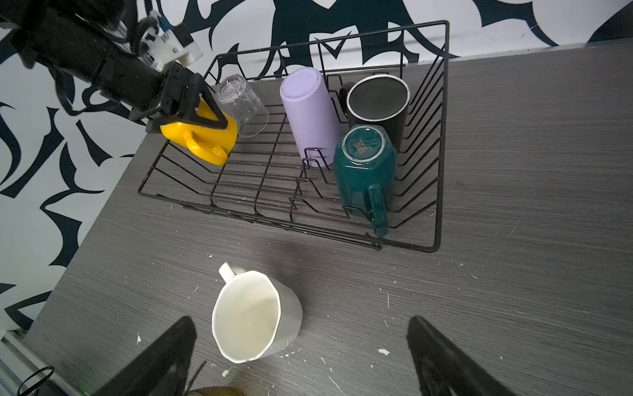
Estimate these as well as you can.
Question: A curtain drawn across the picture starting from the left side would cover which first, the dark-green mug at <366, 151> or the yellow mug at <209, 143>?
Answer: the yellow mug

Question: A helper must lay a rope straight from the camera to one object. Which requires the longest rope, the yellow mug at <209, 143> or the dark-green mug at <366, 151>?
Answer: the yellow mug

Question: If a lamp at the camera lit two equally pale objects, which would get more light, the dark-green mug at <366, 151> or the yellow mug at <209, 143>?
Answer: the dark-green mug

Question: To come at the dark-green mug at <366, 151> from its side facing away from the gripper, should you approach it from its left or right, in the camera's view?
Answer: right

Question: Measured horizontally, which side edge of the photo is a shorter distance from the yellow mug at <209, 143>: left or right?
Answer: left

